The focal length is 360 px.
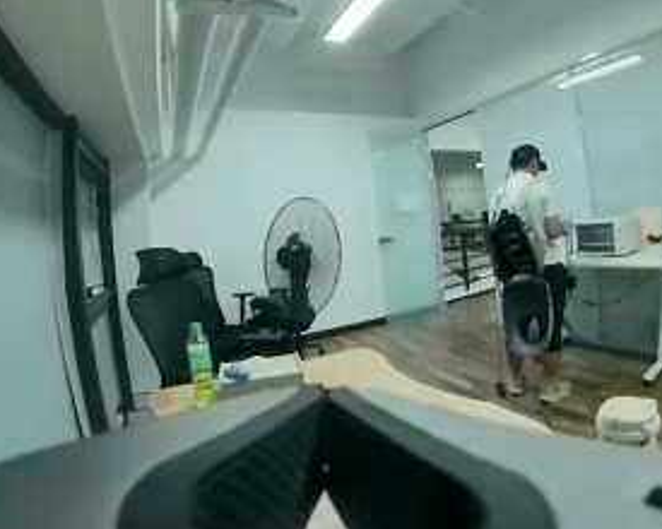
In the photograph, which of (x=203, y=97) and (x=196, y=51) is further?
(x=203, y=97)

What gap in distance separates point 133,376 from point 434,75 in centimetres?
419.0

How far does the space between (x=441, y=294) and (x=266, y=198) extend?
96.76 inches

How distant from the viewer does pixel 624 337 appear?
2482mm

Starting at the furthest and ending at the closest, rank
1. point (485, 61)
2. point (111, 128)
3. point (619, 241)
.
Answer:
point (485, 61) > point (619, 241) > point (111, 128)

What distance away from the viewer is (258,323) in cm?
317.5

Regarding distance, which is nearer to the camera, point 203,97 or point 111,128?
point 111,128

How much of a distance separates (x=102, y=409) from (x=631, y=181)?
3.629 metres

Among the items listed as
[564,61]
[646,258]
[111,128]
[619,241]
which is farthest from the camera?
[564,61]

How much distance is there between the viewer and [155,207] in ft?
9.914

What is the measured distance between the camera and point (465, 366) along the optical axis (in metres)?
2.832

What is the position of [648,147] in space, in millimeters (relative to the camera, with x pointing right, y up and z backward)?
(2386, 791, -2095)

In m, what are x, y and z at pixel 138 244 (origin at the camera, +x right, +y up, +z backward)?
(-1.233, 0.106, -2.171)

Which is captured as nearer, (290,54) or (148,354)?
(148,354)

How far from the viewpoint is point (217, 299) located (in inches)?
130.19

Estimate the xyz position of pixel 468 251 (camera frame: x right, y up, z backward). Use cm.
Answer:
(186.3, 15.2, -476.1)

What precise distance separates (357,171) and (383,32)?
63.40 inches

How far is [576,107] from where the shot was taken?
252.8cm

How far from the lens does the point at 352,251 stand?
3.943 metres

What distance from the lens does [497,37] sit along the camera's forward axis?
2.926m

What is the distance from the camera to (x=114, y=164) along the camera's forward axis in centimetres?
204.4

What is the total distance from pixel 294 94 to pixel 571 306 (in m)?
3.388

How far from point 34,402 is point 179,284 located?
961 mm
